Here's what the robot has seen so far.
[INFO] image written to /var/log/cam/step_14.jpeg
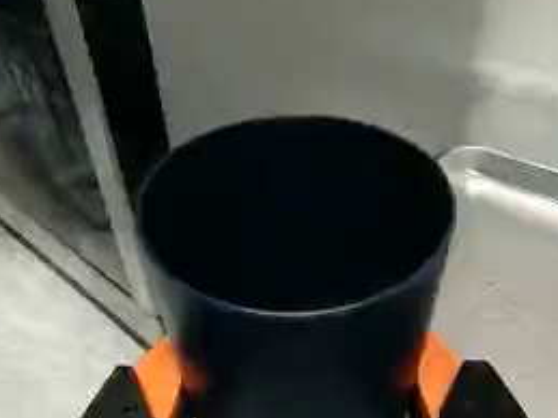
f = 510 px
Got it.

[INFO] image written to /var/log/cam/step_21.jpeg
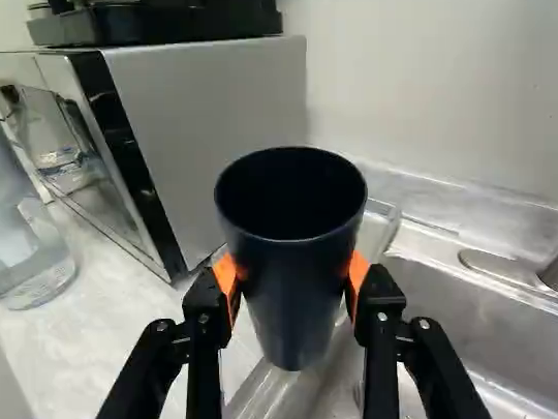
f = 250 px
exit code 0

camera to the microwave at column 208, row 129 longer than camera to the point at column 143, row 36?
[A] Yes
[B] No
[A]
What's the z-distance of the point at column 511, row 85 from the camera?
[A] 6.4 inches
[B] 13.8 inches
[B]
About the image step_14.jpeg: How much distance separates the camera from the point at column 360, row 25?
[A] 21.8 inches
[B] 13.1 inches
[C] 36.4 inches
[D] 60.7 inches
[B]
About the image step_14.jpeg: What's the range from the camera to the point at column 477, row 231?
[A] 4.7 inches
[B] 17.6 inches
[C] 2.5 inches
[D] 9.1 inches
[B]
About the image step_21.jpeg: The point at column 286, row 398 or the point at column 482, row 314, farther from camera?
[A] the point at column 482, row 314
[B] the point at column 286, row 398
[A]
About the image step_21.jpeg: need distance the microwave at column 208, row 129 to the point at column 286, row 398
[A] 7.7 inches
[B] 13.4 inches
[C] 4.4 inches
[B]
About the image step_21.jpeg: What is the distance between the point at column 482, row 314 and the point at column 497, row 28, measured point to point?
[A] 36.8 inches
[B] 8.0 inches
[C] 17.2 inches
[C]
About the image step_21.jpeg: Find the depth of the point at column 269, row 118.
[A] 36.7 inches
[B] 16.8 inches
[B]
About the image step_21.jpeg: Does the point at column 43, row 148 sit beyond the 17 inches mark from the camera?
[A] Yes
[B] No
[A]
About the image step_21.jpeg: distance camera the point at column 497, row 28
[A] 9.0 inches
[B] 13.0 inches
[B]
